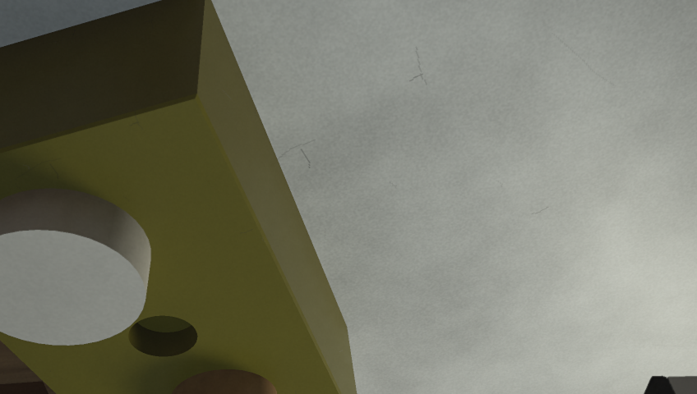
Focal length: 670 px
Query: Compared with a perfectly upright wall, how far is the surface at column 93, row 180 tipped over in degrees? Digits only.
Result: 90
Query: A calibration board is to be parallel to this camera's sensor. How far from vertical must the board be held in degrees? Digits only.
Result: 48
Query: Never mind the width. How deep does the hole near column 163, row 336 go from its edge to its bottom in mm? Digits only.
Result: 6
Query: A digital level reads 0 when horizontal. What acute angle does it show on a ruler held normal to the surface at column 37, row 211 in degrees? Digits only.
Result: 0
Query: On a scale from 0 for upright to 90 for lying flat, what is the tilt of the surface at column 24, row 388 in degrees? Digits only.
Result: 0
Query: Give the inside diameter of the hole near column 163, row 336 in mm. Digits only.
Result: 14
